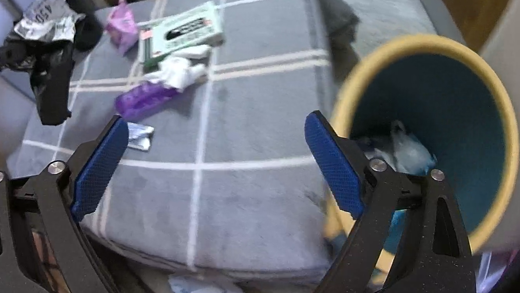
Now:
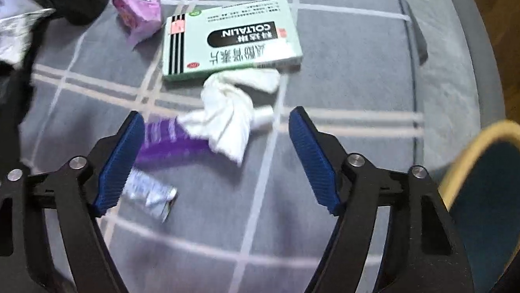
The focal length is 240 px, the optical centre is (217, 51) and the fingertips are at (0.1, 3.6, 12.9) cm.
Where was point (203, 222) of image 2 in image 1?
[171, 146]
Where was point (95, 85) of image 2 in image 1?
[100, 83]
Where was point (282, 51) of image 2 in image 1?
[209, 32]
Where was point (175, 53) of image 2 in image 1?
[147, 49]
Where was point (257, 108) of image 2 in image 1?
[193, 66]
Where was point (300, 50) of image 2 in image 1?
[220, 29]
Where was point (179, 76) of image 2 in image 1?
[151, 61]
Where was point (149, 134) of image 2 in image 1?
[133, 95]
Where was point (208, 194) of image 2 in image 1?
[173, 127]
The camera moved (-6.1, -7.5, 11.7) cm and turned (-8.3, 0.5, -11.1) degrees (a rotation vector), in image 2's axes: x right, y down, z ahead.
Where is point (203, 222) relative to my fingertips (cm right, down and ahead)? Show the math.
Match in image 1: (171, 146)
Lens distortion: too large to triangulate
Depth ≈ 15.3 cm
Right of the camera ≈ -1.1 cm
Down from the camera ≈ 13.3 cm
Offset = (right, down, depth) - fingertips = (-1.1, 13.3, 15.3) - (0.1, 3.6, 12.9) = (-1.2, 9.7, 2.4) cm
Between the fingers? no
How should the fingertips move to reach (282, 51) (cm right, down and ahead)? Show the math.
Match in image 1: (209, 32)
Lens distortion: small
Without the rotation = (209, 32) rotated by (8.3, -0.5, 11.1) degrees = (214, -5)
Shift in x = 214 - 282 = -68 px
Pixels from centre = 214 - 217 = -3 px
Depth = (focal length · move right - pixels from centre · move ahead) / shift = (240 · (-6.1) - (-3) · 11.7) / (-68) = (-1464 - (-35.1)) / (-68) = -1428.9 / (-68) = 21.0 cm
Right of the camera ≈ 5.8 cm
Down from the camera ≈ -0.1 cm
Offset = (right, down, depth) - fingertips = (5.8, -0.1, 21.0) - (0.1, 3.6, 12.9) = (5.7, -3.7, 8.1) cm
Between the fingers? no
